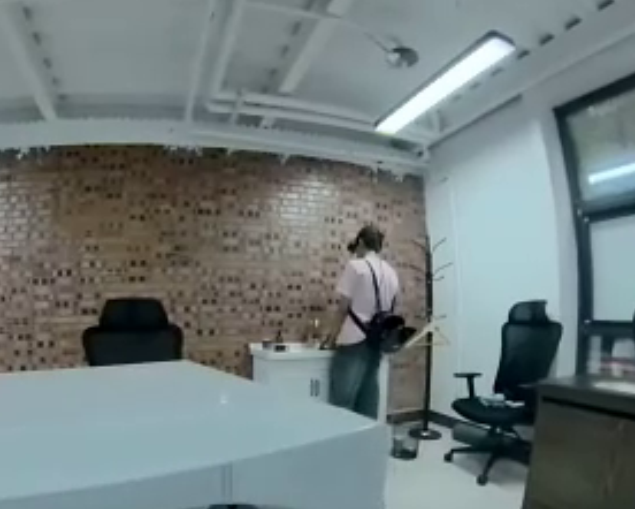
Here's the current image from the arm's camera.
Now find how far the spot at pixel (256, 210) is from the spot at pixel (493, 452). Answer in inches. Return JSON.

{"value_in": 102}

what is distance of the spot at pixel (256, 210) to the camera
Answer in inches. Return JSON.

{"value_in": 118}

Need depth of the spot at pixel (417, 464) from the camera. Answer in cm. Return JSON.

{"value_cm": 227}

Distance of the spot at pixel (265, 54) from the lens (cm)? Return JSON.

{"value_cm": 258}

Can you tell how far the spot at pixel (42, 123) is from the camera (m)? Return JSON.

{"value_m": 2.36}

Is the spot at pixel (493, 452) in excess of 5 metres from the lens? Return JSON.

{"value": false}

